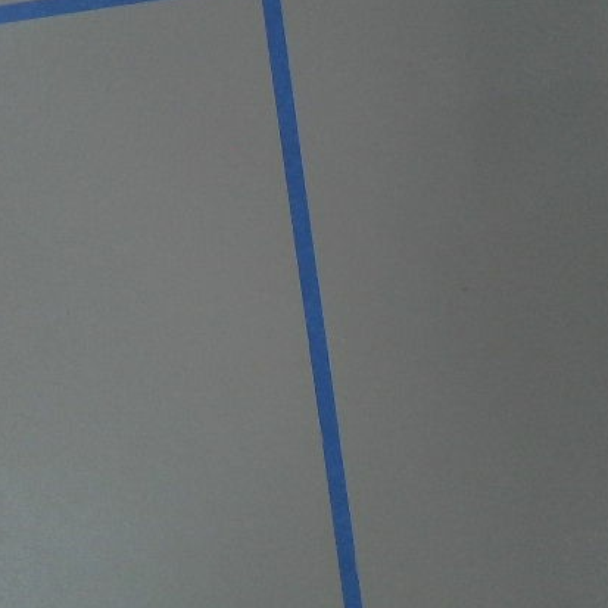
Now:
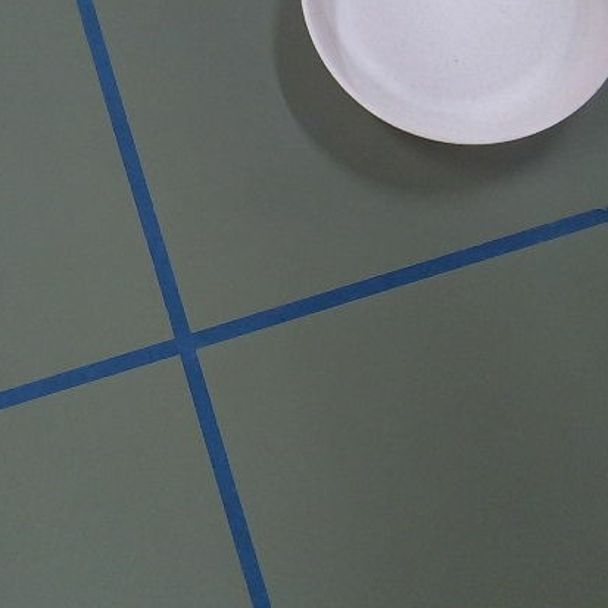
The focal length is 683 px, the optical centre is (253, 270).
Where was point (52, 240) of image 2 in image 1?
out of view
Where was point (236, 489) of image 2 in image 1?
[297, 142]
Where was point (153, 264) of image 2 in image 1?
out of view
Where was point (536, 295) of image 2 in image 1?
out of view
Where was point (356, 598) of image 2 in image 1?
[405, 273]
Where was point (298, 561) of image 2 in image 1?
[350, 226]
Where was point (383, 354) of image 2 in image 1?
[483, 21]
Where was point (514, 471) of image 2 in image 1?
[599, 170]
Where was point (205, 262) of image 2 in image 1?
out of view
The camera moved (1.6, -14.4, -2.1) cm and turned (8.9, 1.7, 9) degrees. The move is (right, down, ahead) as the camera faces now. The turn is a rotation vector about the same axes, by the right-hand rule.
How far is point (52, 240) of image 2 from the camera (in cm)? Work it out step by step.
Match in image 1: out of view, so can't triangulate
Depth ≈ 42.3 cm
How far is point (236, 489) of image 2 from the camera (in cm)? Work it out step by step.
Match in image 1: (297, 142)
Lens distortion: small
Corrected for the turn = (297, 142) rotated by (-8.9, -1.7, -9) degrees = (264, 246)
Disparity in y = 246 − 489 = -243 px
Pixels from centre = 246 − 270 = -24 px
Depth = (focal length × move down − pixels from centre × move ahead) ÷ disparity = (683 × (-14.4) − (-24) × (-2.1)) ÷ (-243) = (-9835.2 − 50.4) ÷ (-243) = -9885.6 ÷ (-243) = 40.7 cm
